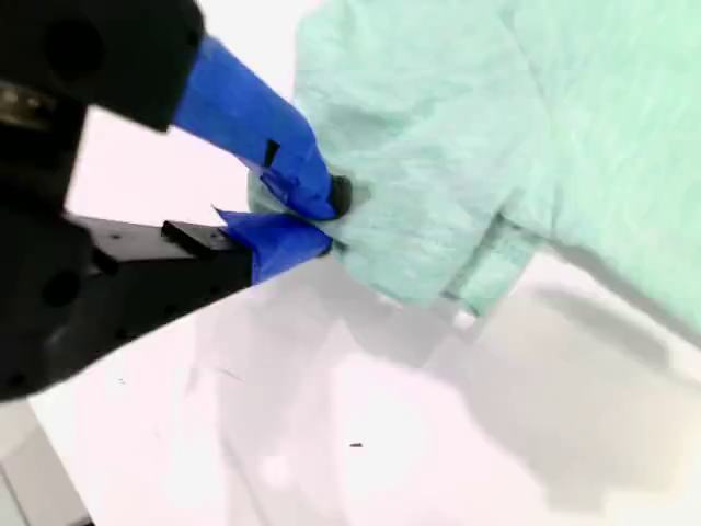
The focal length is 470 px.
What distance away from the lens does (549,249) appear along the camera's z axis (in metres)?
0.103

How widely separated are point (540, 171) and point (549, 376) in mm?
49

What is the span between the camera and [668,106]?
9.0 centimetres

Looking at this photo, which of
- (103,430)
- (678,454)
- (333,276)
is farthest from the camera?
(103,430)

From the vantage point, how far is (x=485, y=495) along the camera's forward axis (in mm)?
114

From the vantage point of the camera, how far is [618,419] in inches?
3.84

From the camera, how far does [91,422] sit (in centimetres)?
21.7

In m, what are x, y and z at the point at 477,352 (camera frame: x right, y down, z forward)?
(0.024, 0.026, 0.113)

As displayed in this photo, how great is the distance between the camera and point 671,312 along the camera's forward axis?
0.091 meters

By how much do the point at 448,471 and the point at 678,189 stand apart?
88mm

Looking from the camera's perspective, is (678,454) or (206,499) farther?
(206,499)

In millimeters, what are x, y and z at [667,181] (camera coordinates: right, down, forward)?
(55, -15, 90)

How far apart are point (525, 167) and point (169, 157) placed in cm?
13.4

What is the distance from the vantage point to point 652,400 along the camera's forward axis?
0.308 feet

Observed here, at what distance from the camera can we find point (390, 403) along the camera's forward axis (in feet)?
0.419

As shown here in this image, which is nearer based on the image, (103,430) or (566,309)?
(566,309)

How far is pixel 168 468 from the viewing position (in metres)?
0.185

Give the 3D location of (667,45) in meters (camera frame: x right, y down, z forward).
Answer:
(0.054, -0.042, 0.089)

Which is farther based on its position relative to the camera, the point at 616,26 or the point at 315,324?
the point at 315,324

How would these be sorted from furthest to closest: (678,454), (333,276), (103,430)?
1. (103,430)
2. (333,276)
3. (678,454)

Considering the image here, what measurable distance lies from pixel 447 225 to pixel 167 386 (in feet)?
0.454

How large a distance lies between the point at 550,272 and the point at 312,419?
86 millimetres
